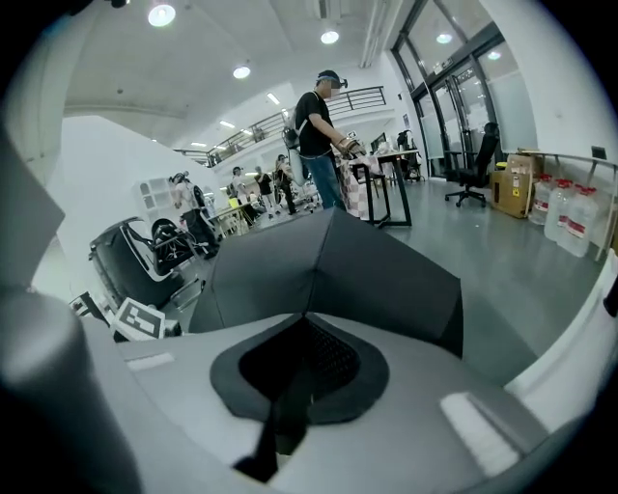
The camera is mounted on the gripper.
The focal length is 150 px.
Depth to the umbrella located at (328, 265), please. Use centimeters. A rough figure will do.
27 cm
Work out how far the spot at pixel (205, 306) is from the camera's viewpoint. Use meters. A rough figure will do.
0.34 m
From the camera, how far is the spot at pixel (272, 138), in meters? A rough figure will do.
4.82 m
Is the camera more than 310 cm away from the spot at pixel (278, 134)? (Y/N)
Y
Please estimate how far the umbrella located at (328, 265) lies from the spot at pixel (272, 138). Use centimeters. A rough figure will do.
616 cm
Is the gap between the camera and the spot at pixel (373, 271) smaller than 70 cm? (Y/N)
Y
